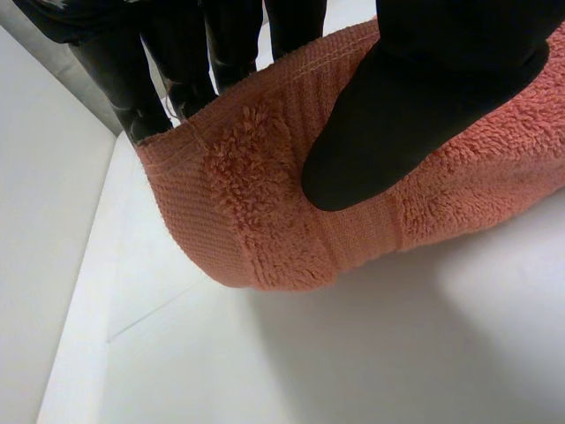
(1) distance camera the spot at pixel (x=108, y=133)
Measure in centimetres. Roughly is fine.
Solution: 66
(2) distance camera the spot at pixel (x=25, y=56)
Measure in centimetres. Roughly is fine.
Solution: 56
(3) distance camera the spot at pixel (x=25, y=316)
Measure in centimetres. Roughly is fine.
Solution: 30
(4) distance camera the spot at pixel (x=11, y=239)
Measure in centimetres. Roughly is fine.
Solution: 33
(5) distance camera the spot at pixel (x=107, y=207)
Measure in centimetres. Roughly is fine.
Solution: 46
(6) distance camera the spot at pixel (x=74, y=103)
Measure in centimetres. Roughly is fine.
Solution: 62
